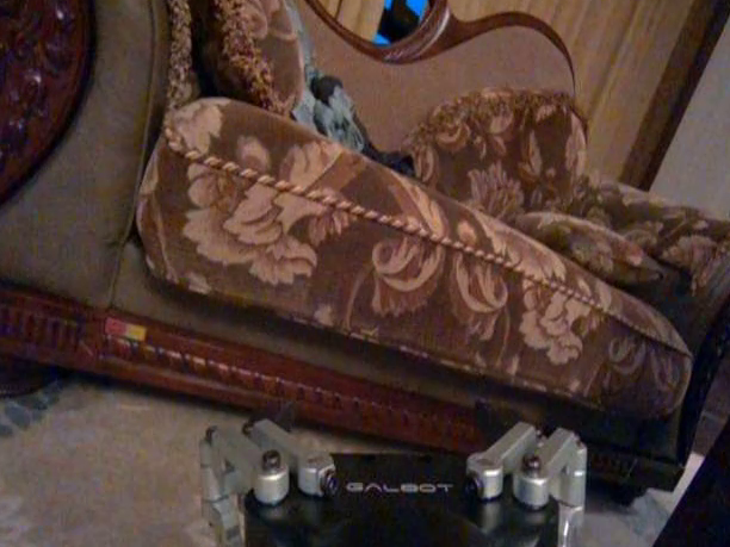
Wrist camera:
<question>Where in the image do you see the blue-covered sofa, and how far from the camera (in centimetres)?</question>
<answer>I can't spot any blue-covered sofa.</answer>
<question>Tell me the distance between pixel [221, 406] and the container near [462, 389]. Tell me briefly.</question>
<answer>I don't see any container in this image.</answer>
